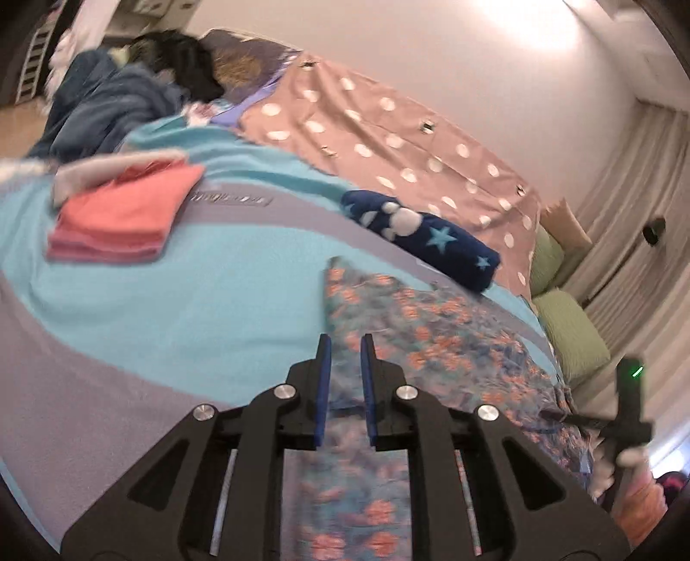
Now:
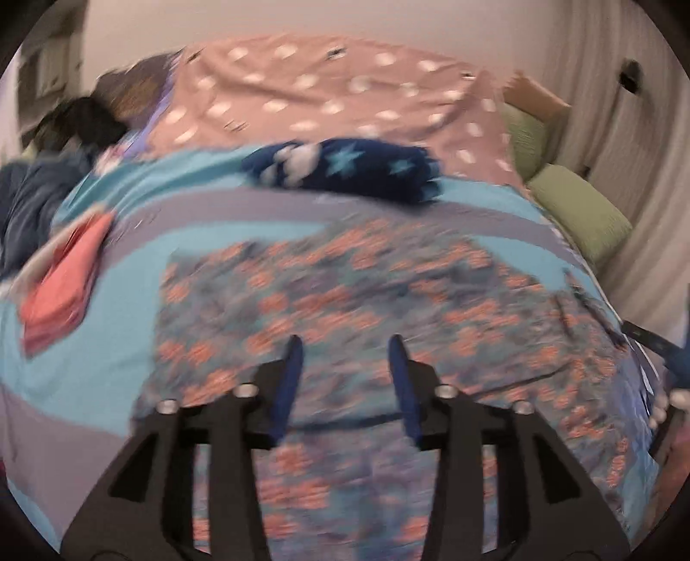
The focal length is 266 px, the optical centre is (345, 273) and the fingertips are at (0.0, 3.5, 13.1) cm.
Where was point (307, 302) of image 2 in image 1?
[440, 340]
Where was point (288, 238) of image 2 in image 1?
[412, 286]
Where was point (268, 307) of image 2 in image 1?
[420, 335]
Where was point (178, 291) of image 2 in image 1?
[351, 294]
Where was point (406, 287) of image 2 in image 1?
[488, 350]
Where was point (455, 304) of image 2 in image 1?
[506, 371]
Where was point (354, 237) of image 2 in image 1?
[454, 304]
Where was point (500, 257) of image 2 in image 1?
[527, 350]
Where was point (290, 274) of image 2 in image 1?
[429, 315]
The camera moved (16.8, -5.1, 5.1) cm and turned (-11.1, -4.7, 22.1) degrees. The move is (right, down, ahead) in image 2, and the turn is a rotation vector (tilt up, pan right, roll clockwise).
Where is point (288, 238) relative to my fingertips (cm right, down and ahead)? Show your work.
Same point in image 1: (412, 286)
Lens distortion: small
Without the rotation = (412, 286) rotated by (11.1, 4.7, -22.1) degrees = (427, 203)
Shift in x = 427 - 288 = 139 px
Pixels from centre = 427 - 345 = 82 px
Depth = (focal length × move right - pixels from centre × move ahead) / shift = (266 × 16.8 - 82 × 5.1) / 139 = (4468.8 - 418.2) / 139 = 4050.6 / 139 = 29.1 cm
Right of the camera ≈ -6.4 cm
Down from the camera ≈ -3.9 cm
Offset = (right, down, depth) - fingertips = (-6.4, -3.9, 29.1) - (0.0, 3.5, 13.1) = (-6.4, -7.4, 16.0) cm
Between the fingers? no
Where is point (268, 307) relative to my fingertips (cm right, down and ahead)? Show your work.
Same point in image 1: (420, 335)
Lens distortion: small
Without the rotation = (420, 335) rotated by (11.1, 4.7, -22.1) degrees = (451, 247)
Shift in x = 451 - 268 = 183 px
Pixels from centre = 451 - 345 = 106 px
Depth = (focal length × move right - pixels from centre × move ahead) / shift = (266 × 16.8 - 106 × 5.1) / 183 = (4468.8 - 540.6) / 183 = 3928.2 / 183 = 21.5 cm
Right of the camera ≈ -6.5 cm
Down from the camera ≈ 2.8 cm
Offset = (right, down, depth) - fingertips = (-6.5, 2.8, 21.5) - (0.0, 3.5, 13.1) = (-6.5, -0.7, 8.4) cm
Between the fingers? no
